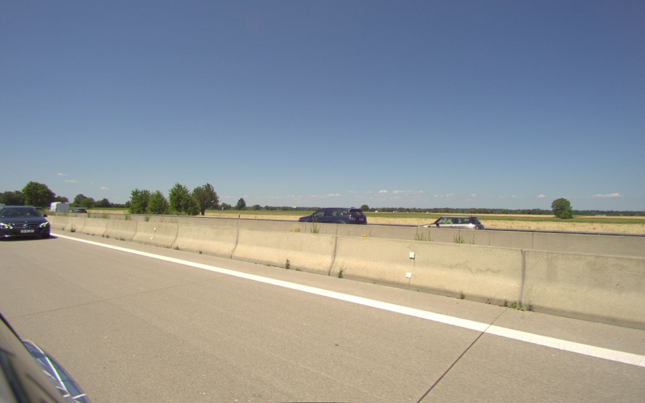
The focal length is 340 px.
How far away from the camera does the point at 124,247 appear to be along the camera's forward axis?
1220 cm

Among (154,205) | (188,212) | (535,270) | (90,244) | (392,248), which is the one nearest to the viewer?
(535,270)

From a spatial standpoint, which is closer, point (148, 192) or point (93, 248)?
point (93, 248)

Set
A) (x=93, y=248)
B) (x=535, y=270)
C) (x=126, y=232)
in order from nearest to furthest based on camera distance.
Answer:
(x=535, y=270), (x=93, y=248), (x=126, y=232)

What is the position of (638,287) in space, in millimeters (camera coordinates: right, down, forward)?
(3933, 1036, 4104)

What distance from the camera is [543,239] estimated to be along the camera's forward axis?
262 inches

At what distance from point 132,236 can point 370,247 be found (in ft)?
37.4

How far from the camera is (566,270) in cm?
460

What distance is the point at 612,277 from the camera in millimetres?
4274

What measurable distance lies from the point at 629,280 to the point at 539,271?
95cm

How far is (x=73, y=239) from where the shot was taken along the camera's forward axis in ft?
50.9

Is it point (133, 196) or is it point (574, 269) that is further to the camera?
point (133, 196)

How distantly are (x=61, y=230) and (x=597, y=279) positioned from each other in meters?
25.5

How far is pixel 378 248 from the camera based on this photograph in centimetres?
648

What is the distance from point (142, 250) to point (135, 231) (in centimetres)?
280

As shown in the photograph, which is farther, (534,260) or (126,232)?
(126,232)

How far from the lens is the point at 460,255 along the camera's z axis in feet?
18.1

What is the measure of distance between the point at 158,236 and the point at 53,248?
3587mm

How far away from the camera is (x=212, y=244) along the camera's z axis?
10179 mm

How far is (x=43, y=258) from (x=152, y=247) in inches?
125

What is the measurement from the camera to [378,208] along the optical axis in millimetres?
17414

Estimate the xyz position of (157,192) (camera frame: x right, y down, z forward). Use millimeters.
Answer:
(-31429, -1504, 65737)

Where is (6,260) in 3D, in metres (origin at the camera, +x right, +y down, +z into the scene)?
(-8.74, 1.64, 9.42)
